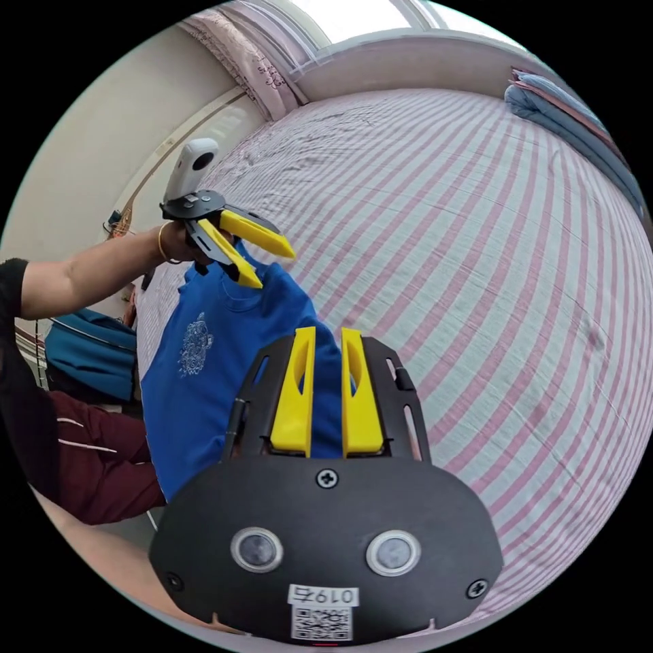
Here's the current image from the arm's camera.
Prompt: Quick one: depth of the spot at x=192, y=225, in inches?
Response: 6.4 in.

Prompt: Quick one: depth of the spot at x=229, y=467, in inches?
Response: 1.7 in.

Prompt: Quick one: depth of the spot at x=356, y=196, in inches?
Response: 11.6 in.

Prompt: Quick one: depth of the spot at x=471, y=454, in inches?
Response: 5.5 in.

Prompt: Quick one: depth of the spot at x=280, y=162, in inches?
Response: 14.4 in.

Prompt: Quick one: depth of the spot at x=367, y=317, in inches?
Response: 9.6 in.

